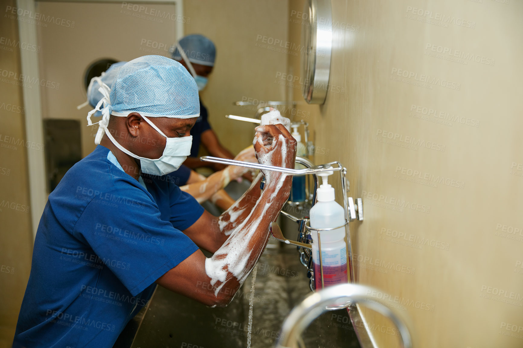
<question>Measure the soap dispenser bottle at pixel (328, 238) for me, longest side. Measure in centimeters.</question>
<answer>Best guess, 22.0 cm.</answer>
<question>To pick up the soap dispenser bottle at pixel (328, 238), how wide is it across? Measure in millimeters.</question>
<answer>I'd estimate 63 mm.</answer>
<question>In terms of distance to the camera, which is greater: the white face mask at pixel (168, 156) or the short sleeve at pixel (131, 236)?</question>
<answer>That's the white face mask.</answer>
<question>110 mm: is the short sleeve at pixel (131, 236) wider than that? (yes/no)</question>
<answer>Yes.</answer>
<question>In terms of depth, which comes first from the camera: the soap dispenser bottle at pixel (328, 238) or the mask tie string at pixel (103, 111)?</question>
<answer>That's the soap dispenser bottle.</answer>
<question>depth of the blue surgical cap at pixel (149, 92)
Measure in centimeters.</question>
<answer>The camera is 101.8 cm from the blue surgical cap at pixel (149, 92).</answer>
